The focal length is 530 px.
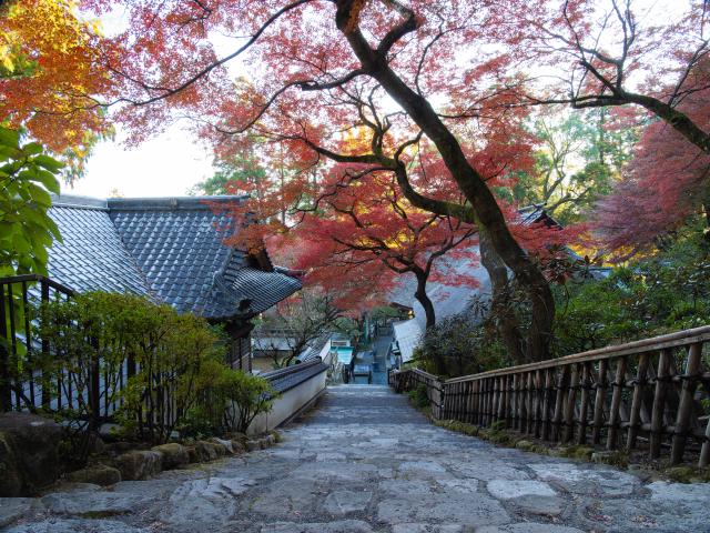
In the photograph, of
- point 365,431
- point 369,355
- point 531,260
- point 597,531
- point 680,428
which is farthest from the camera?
point 369,355

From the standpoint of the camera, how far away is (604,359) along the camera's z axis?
14.4 ft

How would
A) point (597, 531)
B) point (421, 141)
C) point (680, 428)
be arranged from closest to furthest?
point (597, 531)
point (680, 428)
point (421, 141)

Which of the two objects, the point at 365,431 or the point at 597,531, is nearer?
the point at 597,531

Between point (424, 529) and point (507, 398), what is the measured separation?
4.82m

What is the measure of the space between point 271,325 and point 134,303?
22.6 m

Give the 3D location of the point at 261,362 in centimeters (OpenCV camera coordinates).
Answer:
(-496, 507, 2778)

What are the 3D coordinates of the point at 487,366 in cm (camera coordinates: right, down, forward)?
(288, 218, 1142)

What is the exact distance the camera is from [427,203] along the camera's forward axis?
30.8ft

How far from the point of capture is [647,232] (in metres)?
16.1

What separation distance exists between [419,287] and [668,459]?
516 inches

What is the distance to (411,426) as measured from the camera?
10789 millimetres

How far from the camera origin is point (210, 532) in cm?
250

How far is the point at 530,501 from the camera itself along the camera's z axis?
297 centimetres

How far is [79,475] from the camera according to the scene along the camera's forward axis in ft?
10.5

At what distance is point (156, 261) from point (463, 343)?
7.20m

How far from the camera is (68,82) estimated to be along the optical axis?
7.31m

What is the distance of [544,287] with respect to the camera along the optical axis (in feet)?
21.6

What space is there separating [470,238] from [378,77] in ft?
31.9

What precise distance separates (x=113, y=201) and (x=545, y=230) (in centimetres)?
1146

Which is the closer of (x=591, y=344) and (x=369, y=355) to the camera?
(x=591, y=344)

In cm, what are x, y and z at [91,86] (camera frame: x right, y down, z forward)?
(-373, -255, 745)
